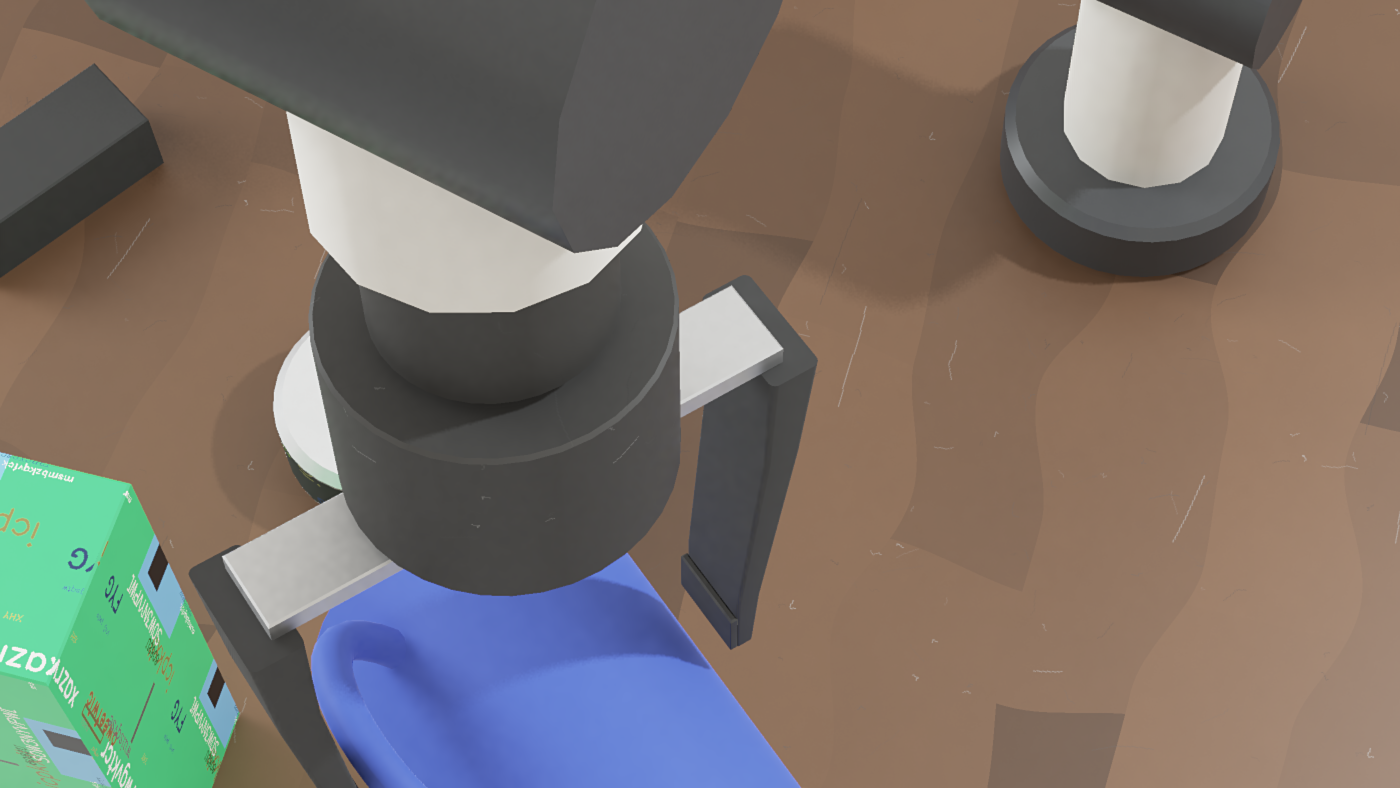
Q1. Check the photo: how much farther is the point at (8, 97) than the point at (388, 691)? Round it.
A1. 47 cm

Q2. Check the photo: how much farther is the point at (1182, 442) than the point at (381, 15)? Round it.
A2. 67 cm

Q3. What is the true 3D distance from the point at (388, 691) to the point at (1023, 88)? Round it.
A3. 51 cm

